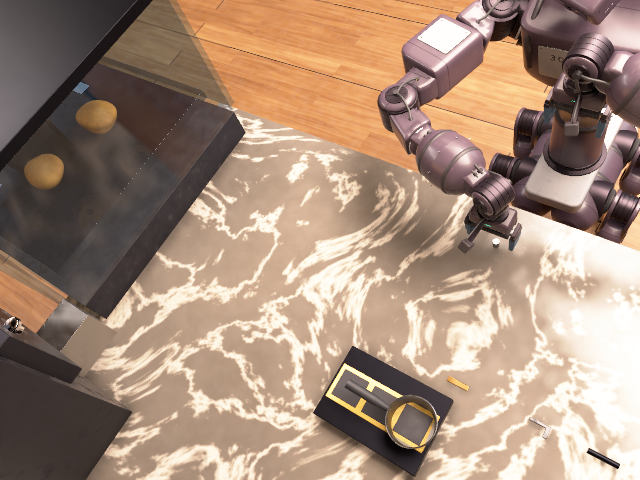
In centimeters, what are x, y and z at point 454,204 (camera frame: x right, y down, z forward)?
(35.1, -9.3, 147.7)

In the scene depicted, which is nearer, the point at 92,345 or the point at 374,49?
the point at 92,345

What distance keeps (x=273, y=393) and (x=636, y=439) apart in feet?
2.551

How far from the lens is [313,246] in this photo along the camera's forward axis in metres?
1.527

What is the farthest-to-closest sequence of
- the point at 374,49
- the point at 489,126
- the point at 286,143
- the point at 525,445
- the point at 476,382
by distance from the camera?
the point at 374,49, the point at 489,126, the point at 286,143, the point at 476,382, the point at 525,445

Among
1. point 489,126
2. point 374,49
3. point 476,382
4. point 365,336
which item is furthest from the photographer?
point 374,49

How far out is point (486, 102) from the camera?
2.843 m

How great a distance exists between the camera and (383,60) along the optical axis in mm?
3159

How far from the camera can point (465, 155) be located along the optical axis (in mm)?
1209

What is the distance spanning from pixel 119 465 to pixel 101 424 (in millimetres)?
116

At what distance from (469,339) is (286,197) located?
2.133 ft

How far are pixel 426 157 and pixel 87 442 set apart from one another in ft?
3.365

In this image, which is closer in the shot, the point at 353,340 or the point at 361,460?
the point at 361,460

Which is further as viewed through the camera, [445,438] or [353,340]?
[353,340]

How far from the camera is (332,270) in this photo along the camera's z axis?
1.478 metres

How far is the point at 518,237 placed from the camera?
1309 millimetres

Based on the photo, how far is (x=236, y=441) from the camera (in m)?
1.329

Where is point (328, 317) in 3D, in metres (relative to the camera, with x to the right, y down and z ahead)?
(0.021, 0.194, 1.418)

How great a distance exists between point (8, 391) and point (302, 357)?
2.067 ft

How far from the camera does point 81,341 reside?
1402mm

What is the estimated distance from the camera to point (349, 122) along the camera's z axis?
3010 mm

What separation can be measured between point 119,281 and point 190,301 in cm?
21.3

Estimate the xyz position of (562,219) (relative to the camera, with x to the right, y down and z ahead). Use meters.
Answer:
(0.813, -0.069, 1.900)
